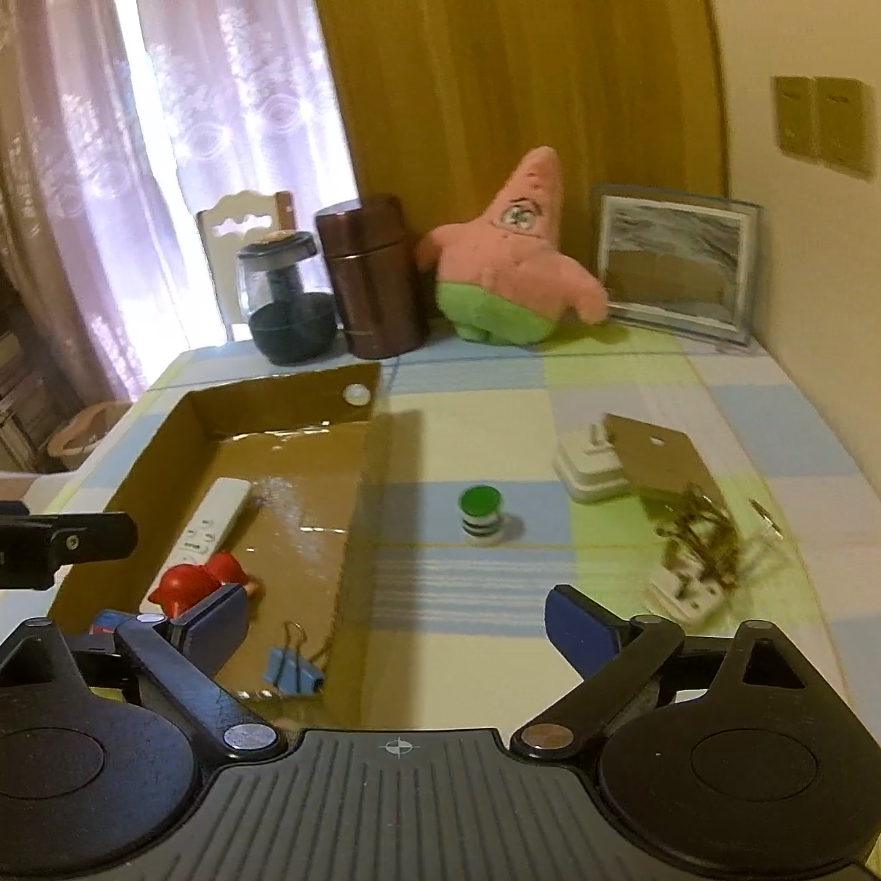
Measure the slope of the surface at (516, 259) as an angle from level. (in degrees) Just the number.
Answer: 54
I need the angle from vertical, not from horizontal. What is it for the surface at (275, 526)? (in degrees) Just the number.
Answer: 90
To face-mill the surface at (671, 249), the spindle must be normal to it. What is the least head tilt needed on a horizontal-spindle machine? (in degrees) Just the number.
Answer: 16
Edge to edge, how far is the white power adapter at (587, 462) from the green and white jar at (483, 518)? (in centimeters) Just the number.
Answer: 5.8
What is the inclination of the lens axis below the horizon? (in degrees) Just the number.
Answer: 36
